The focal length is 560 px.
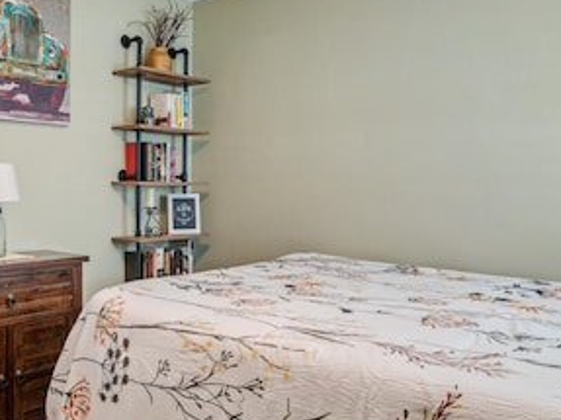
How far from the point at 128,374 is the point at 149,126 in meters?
2.05

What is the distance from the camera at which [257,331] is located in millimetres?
1590

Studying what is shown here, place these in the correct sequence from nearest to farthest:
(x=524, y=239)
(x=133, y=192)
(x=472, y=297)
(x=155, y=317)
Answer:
(x=155, y=317) < (x=472, y=297) < (x=524, y=239) < (x=133, y=192)

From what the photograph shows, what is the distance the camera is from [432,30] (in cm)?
303

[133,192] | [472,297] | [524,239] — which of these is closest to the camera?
[472,297]

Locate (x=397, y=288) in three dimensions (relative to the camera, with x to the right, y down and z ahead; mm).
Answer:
(431, 306, 2344)

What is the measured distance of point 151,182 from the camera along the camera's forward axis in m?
3.41

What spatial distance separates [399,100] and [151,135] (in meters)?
1.55

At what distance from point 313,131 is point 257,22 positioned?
2.70 ft

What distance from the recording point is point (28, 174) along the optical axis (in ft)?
9.25

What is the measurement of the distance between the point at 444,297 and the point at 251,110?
1.91 metres

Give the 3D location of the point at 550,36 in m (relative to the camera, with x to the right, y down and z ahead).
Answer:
(1.14, -0.77, 2.76)

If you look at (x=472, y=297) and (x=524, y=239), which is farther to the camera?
(x=524, y=239)

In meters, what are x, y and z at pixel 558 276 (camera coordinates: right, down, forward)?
(1.17, 0.29, 2.77)

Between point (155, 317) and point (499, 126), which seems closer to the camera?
point (155, 317)

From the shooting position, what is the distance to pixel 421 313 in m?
1.87

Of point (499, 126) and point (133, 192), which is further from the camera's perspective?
point (133, 192)

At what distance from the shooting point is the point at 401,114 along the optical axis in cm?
313

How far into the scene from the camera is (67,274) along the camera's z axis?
255 centimetres

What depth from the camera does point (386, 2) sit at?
3.14 meters

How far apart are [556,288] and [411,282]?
0.52 metres

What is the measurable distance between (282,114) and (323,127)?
30 cm

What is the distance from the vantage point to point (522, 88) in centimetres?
282
